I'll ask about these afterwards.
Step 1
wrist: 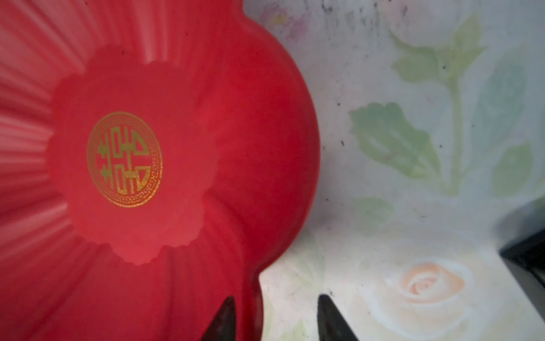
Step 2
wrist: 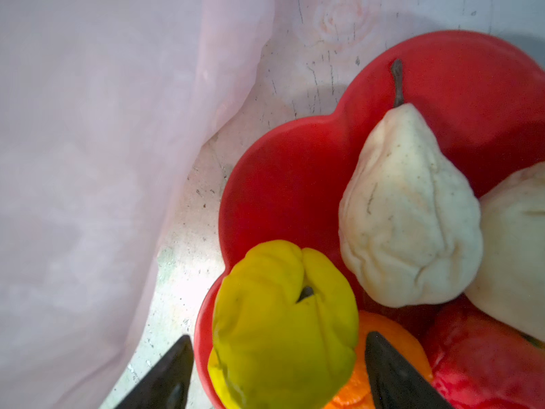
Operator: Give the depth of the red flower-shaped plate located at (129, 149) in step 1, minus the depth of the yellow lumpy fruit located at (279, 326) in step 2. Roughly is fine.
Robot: 5 centimeters
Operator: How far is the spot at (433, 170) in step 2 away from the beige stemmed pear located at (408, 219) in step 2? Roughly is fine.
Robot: 2 centimeters
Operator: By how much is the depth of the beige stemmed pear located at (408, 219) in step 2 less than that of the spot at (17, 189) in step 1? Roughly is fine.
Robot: 5 centimeters
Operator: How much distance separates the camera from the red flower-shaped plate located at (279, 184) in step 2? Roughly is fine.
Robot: 13 centimeters
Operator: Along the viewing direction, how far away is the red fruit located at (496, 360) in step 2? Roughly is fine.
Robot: 9 centimeters
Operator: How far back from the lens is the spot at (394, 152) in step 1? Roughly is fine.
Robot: 11 centimeters
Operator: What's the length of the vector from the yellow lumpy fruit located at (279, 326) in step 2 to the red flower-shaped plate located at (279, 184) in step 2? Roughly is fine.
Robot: 7 centimeters
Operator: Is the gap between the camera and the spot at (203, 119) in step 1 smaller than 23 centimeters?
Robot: yes
